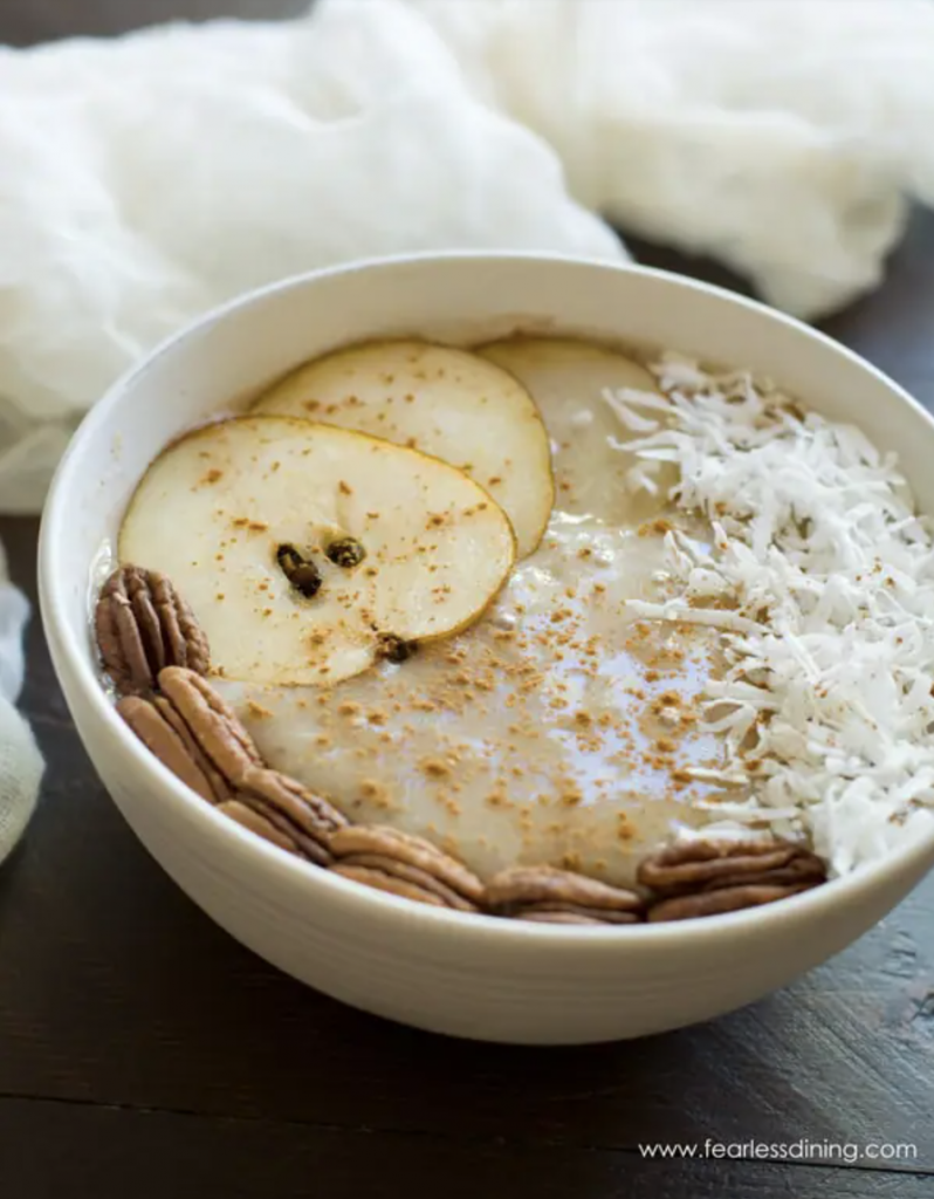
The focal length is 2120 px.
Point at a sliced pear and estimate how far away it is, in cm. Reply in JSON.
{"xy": [316, 546], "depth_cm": 34.9}
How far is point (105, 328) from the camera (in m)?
0.404
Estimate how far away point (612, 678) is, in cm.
33.1
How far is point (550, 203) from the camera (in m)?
0.439
